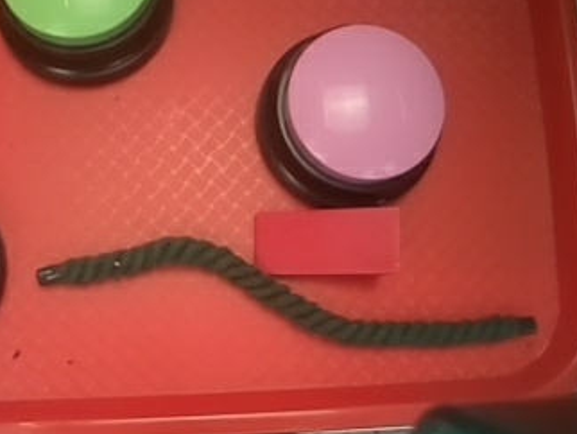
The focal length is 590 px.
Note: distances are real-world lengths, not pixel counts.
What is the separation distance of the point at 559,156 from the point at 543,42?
0.199ft

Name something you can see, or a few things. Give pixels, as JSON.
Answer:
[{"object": "rope", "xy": [284, 296]}]

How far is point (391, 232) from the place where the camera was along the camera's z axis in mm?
272

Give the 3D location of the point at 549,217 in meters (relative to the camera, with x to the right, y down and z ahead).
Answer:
(0.131, 0.000, 0.319)

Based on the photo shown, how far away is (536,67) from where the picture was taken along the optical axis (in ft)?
1.09

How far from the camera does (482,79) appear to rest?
1.063 ft

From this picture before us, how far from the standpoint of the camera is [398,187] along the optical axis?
28.3 cm

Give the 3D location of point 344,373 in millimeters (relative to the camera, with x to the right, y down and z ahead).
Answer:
(28, 74, 283)

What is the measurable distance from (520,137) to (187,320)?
192 mm

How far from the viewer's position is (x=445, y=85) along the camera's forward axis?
31.9 centimetres

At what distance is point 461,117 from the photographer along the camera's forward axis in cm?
31.8

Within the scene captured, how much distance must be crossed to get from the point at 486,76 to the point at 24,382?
275 mm

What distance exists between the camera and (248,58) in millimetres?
301

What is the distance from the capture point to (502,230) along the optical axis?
0.31 metres

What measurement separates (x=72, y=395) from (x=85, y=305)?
4.2 centimetres
